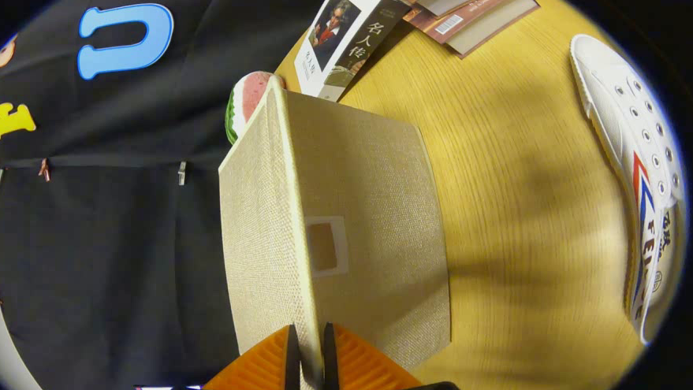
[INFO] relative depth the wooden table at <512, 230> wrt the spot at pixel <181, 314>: -55.7 centimetres
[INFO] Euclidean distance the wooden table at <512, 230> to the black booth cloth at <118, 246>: 118.5 centimetres
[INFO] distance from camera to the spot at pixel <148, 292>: 72.2 centimetres
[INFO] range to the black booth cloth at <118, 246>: 71.4 centimetres
